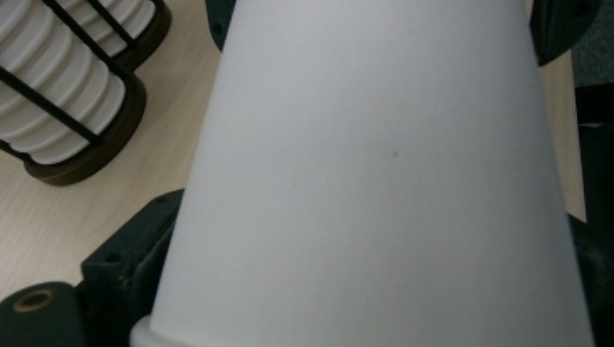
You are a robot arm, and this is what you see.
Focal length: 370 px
Pixel (x=232, y=240) appears at a camera distance of 56 millimeters.
A string stretched from pixel (x=557, y=314) to pixel (x=20, y=181) would measure 351 millimeters.
The z-distance from the camera to pixel (x=130, y=129) is 261 millimeters.
